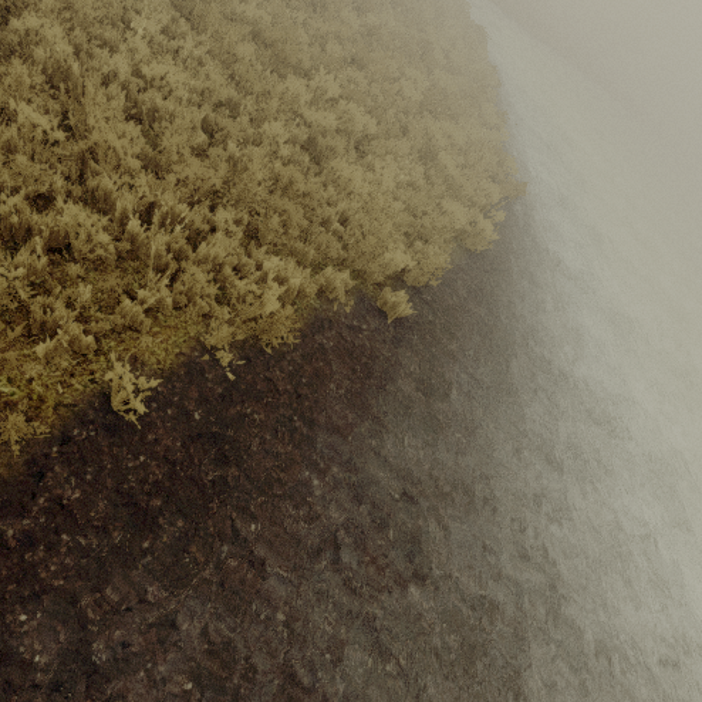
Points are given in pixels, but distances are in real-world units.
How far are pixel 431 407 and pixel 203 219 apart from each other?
3.89 meters

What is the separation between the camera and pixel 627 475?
362 inches

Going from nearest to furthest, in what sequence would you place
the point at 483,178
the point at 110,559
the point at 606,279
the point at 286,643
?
the point at 110,559, the point at 286,643, the point at 483,178, the point at 606,279

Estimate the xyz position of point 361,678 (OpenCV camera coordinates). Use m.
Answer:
(0.08, 2.88, 3.98)

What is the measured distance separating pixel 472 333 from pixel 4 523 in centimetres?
709

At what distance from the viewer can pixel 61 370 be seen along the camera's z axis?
3.63 meters

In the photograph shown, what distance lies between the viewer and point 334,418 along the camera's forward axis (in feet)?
17.2

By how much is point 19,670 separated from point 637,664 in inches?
292

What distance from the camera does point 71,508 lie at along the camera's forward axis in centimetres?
322

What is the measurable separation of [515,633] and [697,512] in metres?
7.53

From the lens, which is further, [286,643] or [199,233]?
[199,233]

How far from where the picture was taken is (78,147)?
450 centimetres

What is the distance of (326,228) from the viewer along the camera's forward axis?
7.00 meters

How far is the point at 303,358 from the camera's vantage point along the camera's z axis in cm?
541

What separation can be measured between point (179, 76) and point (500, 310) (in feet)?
22.6

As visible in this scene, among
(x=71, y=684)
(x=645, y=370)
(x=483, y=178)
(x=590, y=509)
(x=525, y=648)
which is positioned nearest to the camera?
(x=71, y=684)

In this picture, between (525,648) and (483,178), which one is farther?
(483,178)

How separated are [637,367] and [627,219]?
13829 millimetres

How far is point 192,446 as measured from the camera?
402 cm

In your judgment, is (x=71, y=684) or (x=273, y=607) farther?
(x=273, y=607)

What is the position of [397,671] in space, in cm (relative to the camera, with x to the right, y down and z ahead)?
(41, 297, 422)

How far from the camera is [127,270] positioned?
14.7 feet
